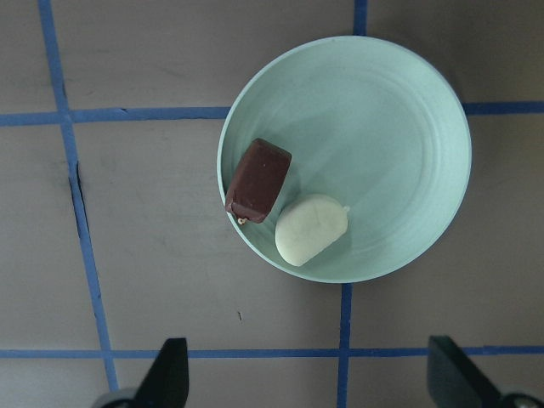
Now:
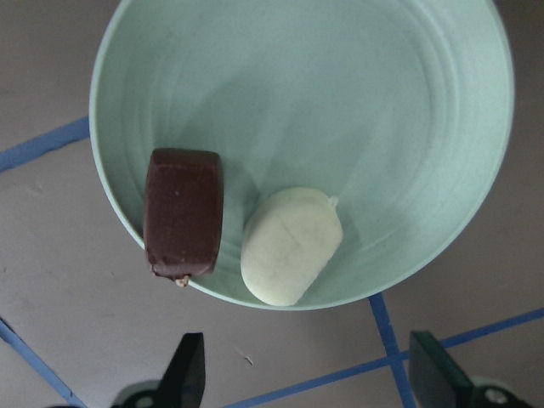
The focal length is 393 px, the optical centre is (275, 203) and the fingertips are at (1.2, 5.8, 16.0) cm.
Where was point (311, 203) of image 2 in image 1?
[334, 203]
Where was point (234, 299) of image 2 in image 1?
[259, 252]
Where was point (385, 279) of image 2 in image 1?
[360, 275]
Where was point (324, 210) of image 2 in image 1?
[341, 209]
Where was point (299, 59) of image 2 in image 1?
[355, 120]
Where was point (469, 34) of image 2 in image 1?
[452, 140]
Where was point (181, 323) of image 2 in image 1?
[207, 267]
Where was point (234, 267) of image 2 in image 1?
[265, 234]
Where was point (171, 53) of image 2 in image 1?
[286, 90]
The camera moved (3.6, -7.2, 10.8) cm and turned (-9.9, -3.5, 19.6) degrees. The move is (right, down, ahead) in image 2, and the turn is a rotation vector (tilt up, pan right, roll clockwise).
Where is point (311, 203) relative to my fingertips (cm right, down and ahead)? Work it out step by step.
In image 1: (334, 203)
Lens distortion: small
Without the rotation = (334, 203) rotated by (9.9, 3.5, -19.6) degrees = (345, 111)
Disparity in y = 111 − 203 = -92 px
Pixels from centre = 111 − 203 = -92 px
Depth = (focal length × move down − pixels from centre × move ahead) / disparity = (393 × (-7.2) − (-92) × 10.8) / (-92) = (-2829.6 − (-993.6)) / (-92) = -1836 / (-92) = 20.0 cm
Right of the camera = (x − centre x) × depth / focal length = (311 − 275) × 20.0 / 393 = 1.8 cm
Down from the camera = (y − centre y) × depth / focal length = (203 − 203) × 20.0 / 393 = 0.0 cm
Offset = (right, down, depth) − fingertips = (1.8, 0.0, 20.0) − (1.2, 5.8, 16.0) = (0.6, -5.8, 4.0) cm
Would the fingertips close on that exact spot? no
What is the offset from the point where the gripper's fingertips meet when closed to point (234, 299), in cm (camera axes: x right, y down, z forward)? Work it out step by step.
In image 1: (259, 252)
Lens distortion: small
Without the rotation = (259, 252) rotated by (9.9, 3.5, -19.6) degrees = (288, 184)
Disparity in y = 184 − 299 = -115 px
Pixels from centre = 184 − 203 = -19 px
Depth = (focal length × move down − pixels from centre × move ahead) / disparity = (393 × (-7.2) − (-19) × 10.8) / (-115) = (-2829.6 − (-205.2)) / (-115) = -2624.4 / (-115) = 22.8 cm
Right of the camera = (x − centre x) × depth / focal length = (234 − 275) × 22.8 / 393 = -2.4 cm
Down from the camera = (y − centre y) × depth / focal length = (299 − 203) × 22.8 / 393 = 5.6 cm
Offset = (right, down, depth) − fingertips = (-2.4, 5.6, 22.8) − (1.2, 5.8, 16.0) = (-3.6, -0.2, 6.8) cm
Would the fingertips close on that exact spot? no
